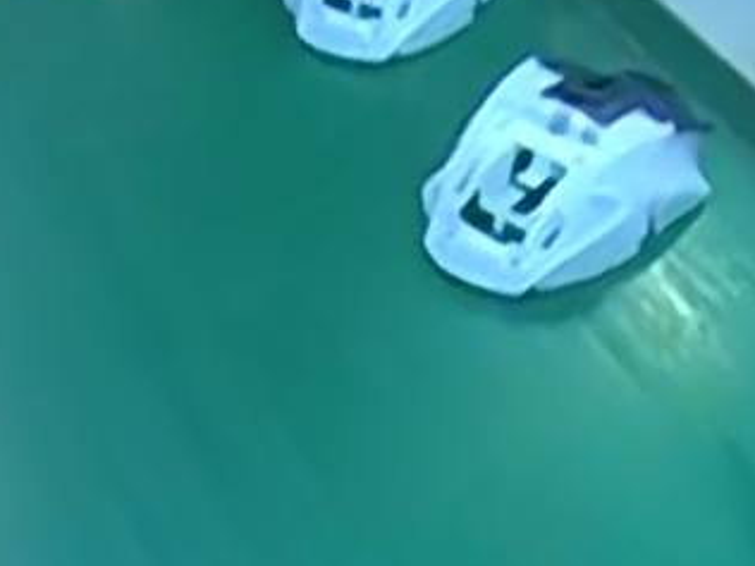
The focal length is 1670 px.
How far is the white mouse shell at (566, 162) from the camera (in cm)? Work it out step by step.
Edges: (422, 188), (710, 188)
Actual span ≈ 9.2 cm
Span in the image = 710 - 422 = 288 px
Depth = focal length × actual span / span in the image = 1670 × 9.2 / 288 = 53.3 cm
